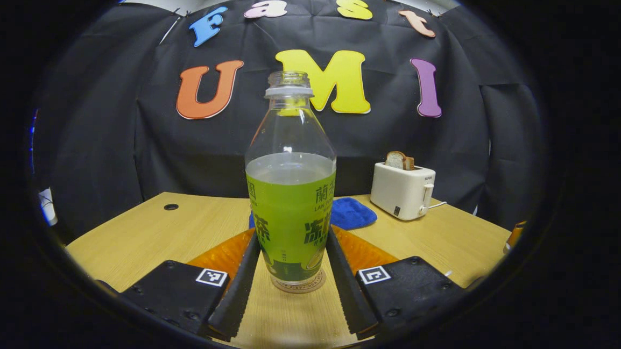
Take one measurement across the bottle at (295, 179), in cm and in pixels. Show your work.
Real span ≈ 5.1 cm
Edges: (247, 179), (334, 179)
Apparent span = 334 - 247 = 87 px
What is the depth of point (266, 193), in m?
0.09
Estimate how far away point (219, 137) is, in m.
0.56
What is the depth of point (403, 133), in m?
0.55
